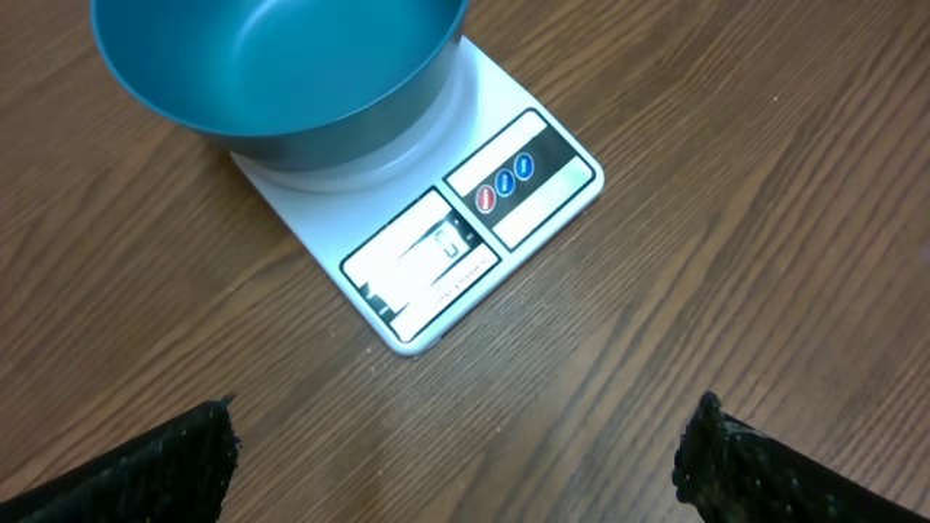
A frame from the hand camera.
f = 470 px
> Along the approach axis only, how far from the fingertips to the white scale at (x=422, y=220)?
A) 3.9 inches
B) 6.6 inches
B) 6.6 inches
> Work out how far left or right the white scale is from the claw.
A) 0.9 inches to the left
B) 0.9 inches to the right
A) 0.9 inches to the left
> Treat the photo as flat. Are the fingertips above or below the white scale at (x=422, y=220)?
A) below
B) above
A) below
